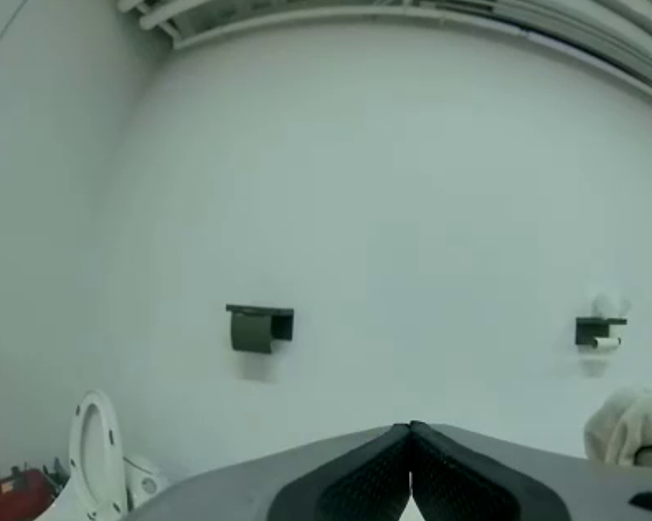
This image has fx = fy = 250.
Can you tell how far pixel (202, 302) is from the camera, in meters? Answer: 0.880 m
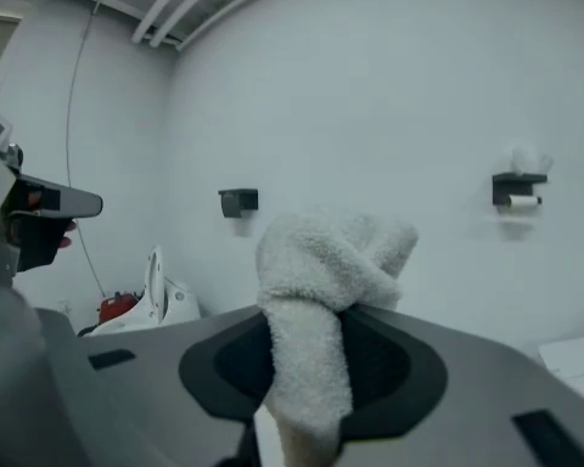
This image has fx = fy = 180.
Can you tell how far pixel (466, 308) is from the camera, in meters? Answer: 0.478 m
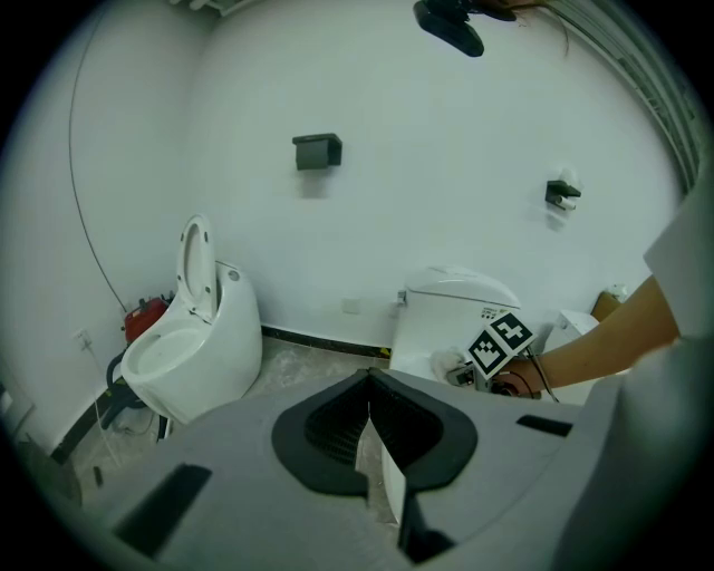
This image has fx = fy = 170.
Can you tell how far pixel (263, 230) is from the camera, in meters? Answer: 0.773 m
